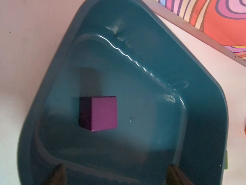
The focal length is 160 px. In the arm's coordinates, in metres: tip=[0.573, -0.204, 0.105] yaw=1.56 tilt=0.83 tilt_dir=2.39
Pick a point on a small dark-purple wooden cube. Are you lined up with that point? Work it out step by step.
Small dark-purple wooden cube: pixel (101, 112)
Spot straight below the gripper: (68, 146)
Gap right in the picture ≈ 0.022 m
Gap up in the picture ≈ 0.030 m
Picture right, in the arm's axes = (cos(yaw), sin(yaw)) = (cos(1.56), sin(1.56)) = (0.011, 1.000)
Picture up, in the arm's axes = (-sin(yaw), cos(yaw)) = (-1.000, 0.011)
Move = gap right · picture right + gap up · picture up = 0.022 · (0.011, 1.000) + 0.030 · (-1.000, 0.011) = (-0.030, 0.022) m
Target = tip + move = (0.573, -0.204) + (-0.030, 0.022) = (0.543, -0.182) m
Distance to move = √((-0.030)² + 0.022²) = 0.037 m
Lined up (within 0.02 m)? 0.037 ≥ 0.02, so no
